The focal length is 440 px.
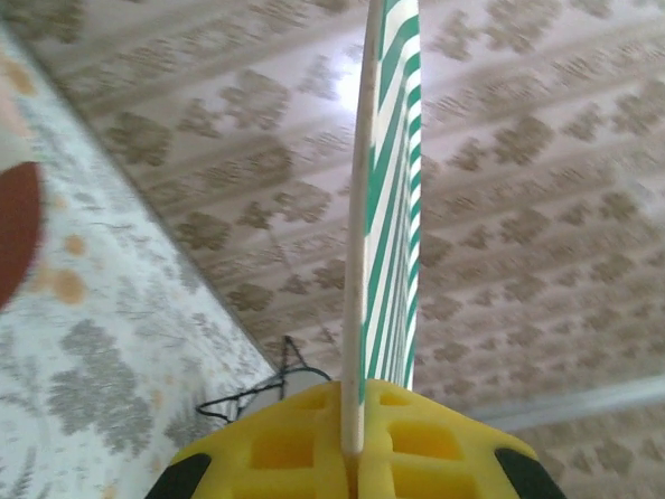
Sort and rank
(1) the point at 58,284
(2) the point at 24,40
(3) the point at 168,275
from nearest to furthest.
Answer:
(1) the point at 58,284 < (2) the point at 24,40 < (3) the point at 168,275

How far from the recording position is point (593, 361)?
86.4cm

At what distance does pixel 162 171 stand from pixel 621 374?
0.974m

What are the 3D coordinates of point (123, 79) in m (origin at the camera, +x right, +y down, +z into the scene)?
(-0.205, -0.166, 0.427)

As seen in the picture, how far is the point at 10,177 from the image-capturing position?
0.316m

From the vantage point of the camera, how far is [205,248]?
0.590 metres

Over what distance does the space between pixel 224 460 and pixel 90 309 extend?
1.194 ft

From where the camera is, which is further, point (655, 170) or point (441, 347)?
point (441, 347)

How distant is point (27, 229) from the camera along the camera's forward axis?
316 millimetres

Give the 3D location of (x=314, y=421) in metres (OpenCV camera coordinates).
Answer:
(-0.003, 0.029, 0.074)

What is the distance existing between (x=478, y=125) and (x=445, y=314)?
35.0cm

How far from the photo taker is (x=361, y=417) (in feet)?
0.237

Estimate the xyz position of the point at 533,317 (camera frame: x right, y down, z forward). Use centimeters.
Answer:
(34.8, 11.7, 74.5)

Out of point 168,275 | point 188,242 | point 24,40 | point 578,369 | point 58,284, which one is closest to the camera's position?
point 58,284

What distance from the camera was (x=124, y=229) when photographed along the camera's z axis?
0.446 m

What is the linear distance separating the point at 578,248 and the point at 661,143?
0.591ft

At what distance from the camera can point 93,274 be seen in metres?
0.388

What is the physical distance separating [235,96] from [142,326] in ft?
0.816

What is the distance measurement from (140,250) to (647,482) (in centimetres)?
100.1

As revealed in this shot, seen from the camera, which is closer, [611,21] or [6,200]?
[6,200]

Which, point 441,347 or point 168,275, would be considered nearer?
point 168,275

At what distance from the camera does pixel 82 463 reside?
329mm

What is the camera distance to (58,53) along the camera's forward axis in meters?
0.406
